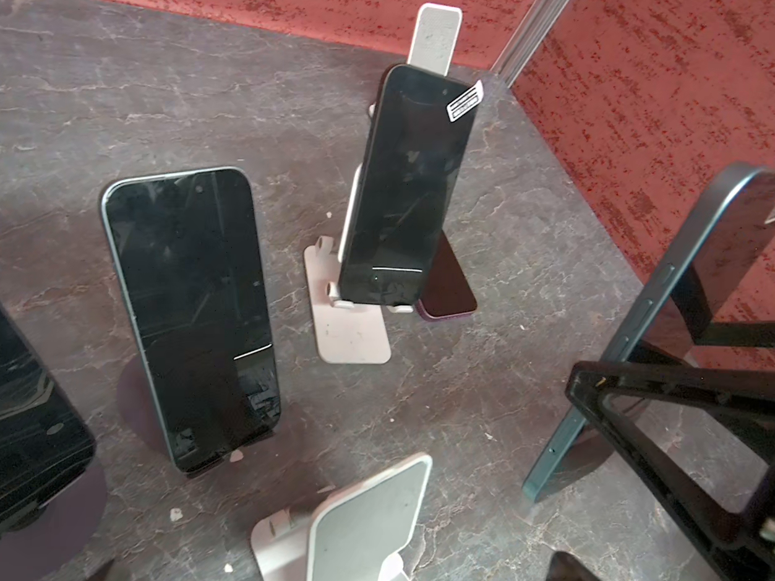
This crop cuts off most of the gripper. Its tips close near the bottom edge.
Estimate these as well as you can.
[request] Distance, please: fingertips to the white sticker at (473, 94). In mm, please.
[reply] Around 278 millimeters, I'd say.
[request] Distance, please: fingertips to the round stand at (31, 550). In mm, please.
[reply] Around 211 millimeters, I'd say.
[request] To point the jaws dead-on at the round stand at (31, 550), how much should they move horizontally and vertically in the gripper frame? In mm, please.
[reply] Move 162 millimeters left and 104 millimeters down.
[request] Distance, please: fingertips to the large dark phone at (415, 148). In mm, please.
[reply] Around 250 millimeters, I'd say.
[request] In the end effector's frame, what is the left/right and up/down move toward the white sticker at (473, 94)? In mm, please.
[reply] Move 87 millimeters right and 99 millimeters up.
